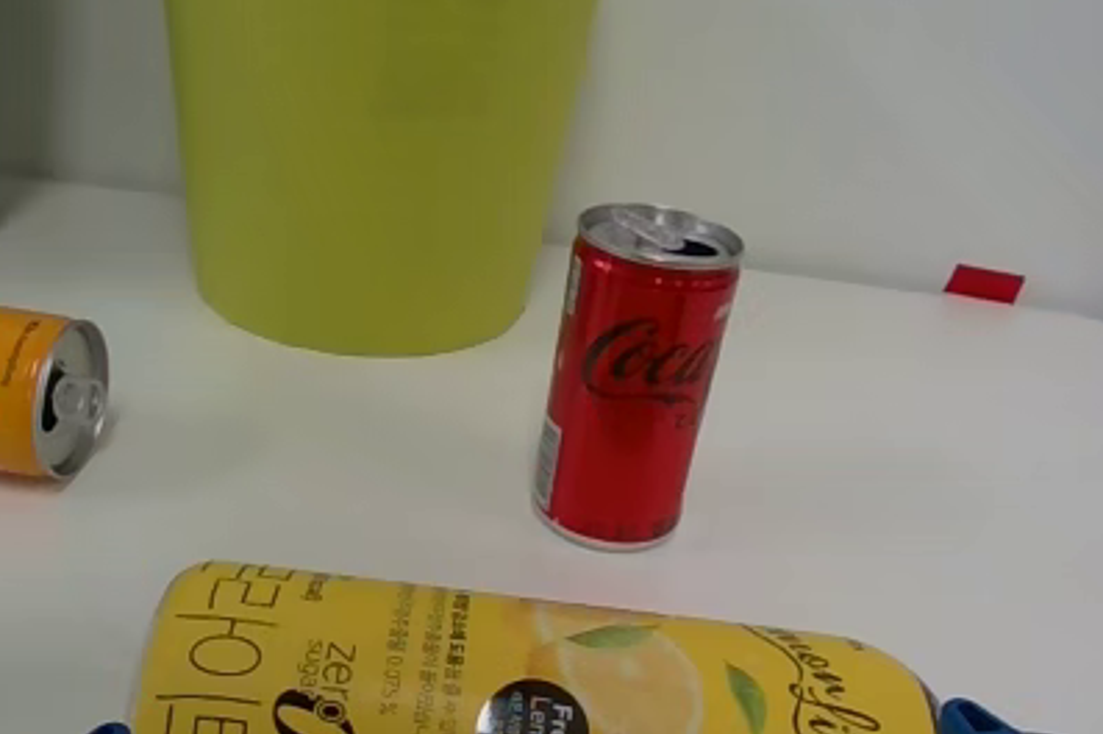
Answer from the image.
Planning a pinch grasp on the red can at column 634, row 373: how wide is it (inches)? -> 1.9 in
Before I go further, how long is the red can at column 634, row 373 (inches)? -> 4.4 in
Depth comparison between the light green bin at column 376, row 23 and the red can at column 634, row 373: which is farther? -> the light green bin
